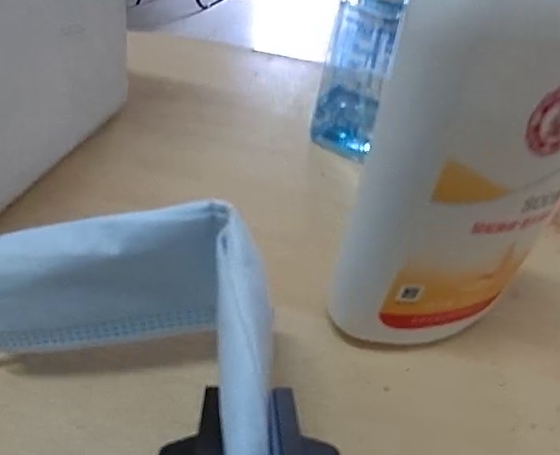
Prompt: Need the farther of the spot at column 538, row 111 and the spot at column 119, row 58 from the camera.
Options: the spot at column 538, row 111 | the spot at column 119, row 58
Response: the spot at column 119, row 58

Prompt: which is nearer, the spot at column 247, row 153 or the spot at column 151, row 9
Options: the spot at column 151, row 9 | the spot at column 247, row 153
Response: the spot at column 247, row 153

Prompt: Report the point-to-point distance between the spot at column 538, row 111 and the spot at column 126, row 315.
Options: 2.6 inches | 4.8 inches
Response: 4.8 inches

Prompt: Would you say the spot at column 212, row 181 sits under 17 inches away from the camera?
Options: Yes | No
Response: Yes

Prompt: What is the depth value of the spot at column 126, row 315?
Options: 0.5 inches | 1.2 inches | 5.2 inches | 2.4 inches
Response: 5.2 inches

Prompt: Does the gap between the lens and the spot at column 355, row 287 exceed 2.6 inches?
Options: Yes | No
Response: Yes

Prompt: Distance from the spot at column 151, row 9 to the spot at column 212, row 181?
Options: 973.7 inches | 457.2 inches | 214.7 inches | 100.8 inches
Response: 100.8 inches

